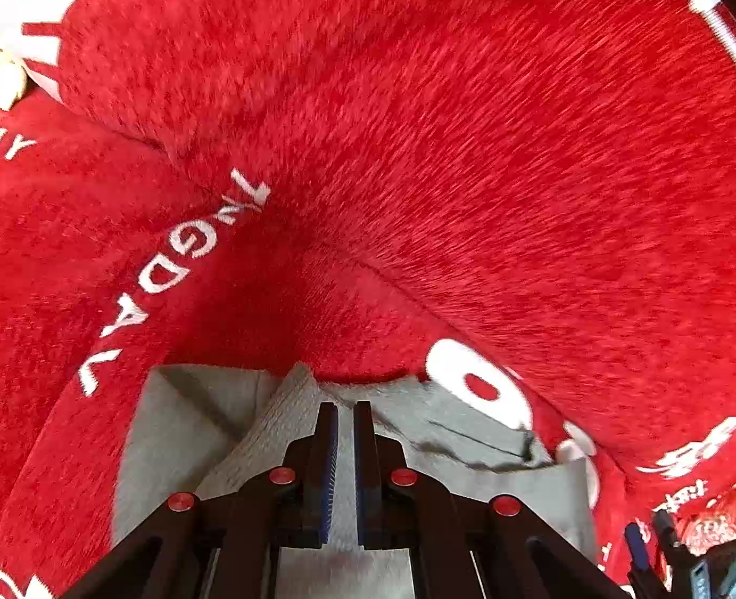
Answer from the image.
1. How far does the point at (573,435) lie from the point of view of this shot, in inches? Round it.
It's roughly 12 in from the lens.
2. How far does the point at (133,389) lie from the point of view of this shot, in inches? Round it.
It's roughly 6 in from the lens.
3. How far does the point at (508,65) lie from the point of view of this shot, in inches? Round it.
It's roughly 4 in from the lens.
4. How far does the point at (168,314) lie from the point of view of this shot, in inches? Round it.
It's roughly 7 in from the lens.
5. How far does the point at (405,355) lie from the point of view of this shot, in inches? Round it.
It's roughly 9 in from the lens.
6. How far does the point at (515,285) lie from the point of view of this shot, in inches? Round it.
It's roughly 7 in from the lens.
